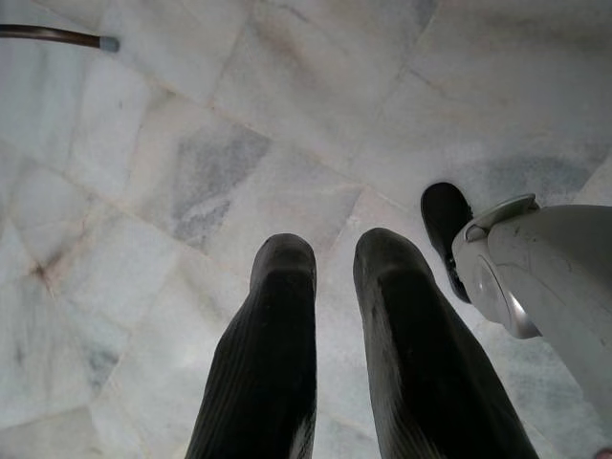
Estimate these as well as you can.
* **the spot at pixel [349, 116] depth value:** 65.3 cm
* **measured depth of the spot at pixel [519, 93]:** 59.0 cm
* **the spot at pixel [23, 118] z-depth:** 85.4 cm
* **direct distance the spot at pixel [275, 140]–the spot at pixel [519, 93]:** 39.0 cm
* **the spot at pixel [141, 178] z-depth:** 77.3 cm
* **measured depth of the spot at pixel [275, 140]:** 68.9 cm
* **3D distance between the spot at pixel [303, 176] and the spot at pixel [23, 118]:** 65.1 cm
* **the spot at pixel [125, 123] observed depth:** 77.1 cm
